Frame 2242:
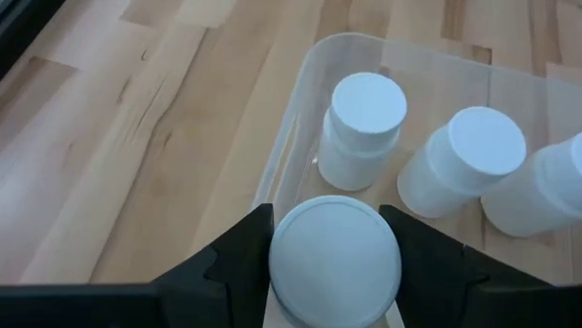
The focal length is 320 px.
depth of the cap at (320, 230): 8.8cm
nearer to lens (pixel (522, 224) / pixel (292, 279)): pixel (292, 279)
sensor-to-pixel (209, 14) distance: 27.3cm
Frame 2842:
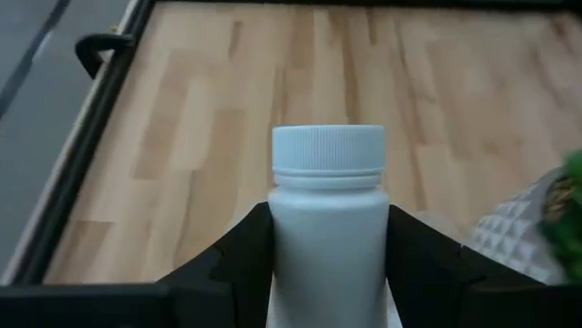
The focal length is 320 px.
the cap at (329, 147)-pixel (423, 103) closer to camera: the cap at (329, 147)
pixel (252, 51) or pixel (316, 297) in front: pixel (316, 297)
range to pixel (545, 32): 52.5cm
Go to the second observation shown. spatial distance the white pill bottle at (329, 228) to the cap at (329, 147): 2.2cm
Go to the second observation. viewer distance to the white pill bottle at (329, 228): 8.6cm
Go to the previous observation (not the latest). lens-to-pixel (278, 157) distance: 22.3cm
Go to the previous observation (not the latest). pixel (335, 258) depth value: 8.6cm
